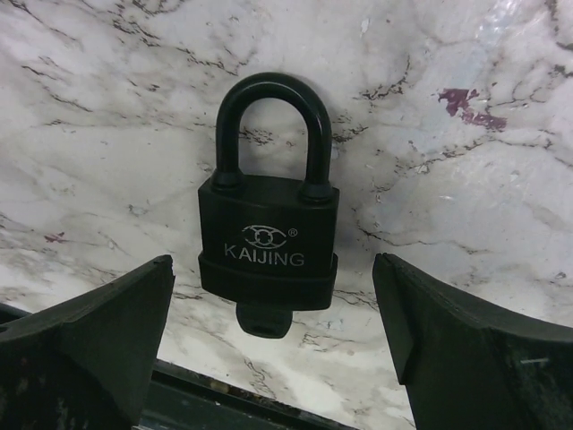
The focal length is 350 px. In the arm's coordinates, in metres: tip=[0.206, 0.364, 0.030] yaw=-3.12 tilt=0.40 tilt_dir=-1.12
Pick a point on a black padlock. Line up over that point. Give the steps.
Black padlock: at (269, 260)
Spot straight below the gripper: (275, 263)
Offset right in the image ≈ 0.001 m
Offset up in the image ≈ 0.010 m
Image right, in the arm's axes = (cos(yaw), sin(yaw)) = (cos(-3.12), sin(-3.12)) = (-1.000, -0.022)
Image up, in the arm's axes = (-sin(yaw), cos(yaw)) = (0.022, -1.000)
Move = offset right · image right + offset up · image up = 0.001 · (-1.000, -0.022) + 0.010 · (0.022, -1.000) = (-0.001, -0.010) m
Goal = tip + move = (0.206, 0.364) + (-0.001, -0.010) = (0.205, 0.354) m
Distance to move = √((-0.001)² + (-0.010)²) = 0.010 m
Lined up before the move (within 0.02 m)? 0.010 < 0.02, so yes
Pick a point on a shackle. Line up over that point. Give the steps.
Shackle: at (283, 87)
Spot straight below the gripper: (275, 263)
Offset right in the image ≈ 0.006 m
Offset up in the image ≈ 0.071 m
Image right, in the arm's axes = (cos(yaw), sin(yaw)) = (cos(-3.12), sin(-3.12)) = (-1.000, -0.022)
Image up, in the arm's axes = (-sin(yaw), cos(yaw)) = (0.022, -1.000)
Move = offset right · image right + offset up · image up = 0.006 · (-1.000, -0.022) + 0.071 · (0.022, -1.000) = (-0.004, -0.071) m
Goal = tip + move = (0.206, 0.364) + (-0.004, -0.071) = (0.202, 0.293) m
Distance to move = √((-0.004)² + (-0.071)²) = 0.071 m
Lined up before the move (within 0.02 m)? 0.071 ≥ 0.02, so no
